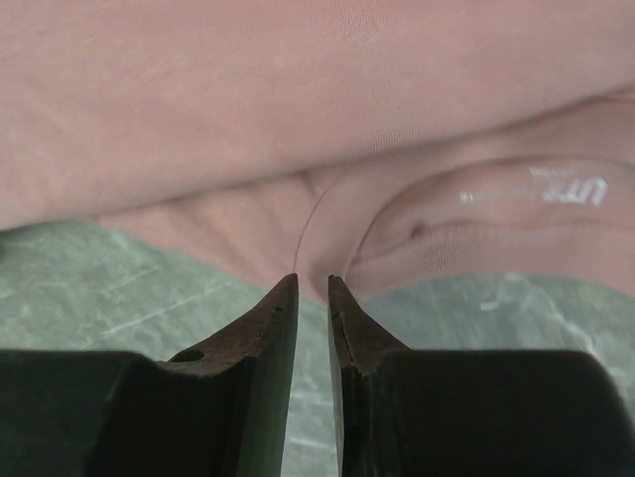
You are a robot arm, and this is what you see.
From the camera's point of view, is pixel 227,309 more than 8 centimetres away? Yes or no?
Yes.
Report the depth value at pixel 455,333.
19.4 centimetres.
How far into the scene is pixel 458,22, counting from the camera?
12.0 centimetres.
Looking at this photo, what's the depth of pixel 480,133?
13.5 centimetres.
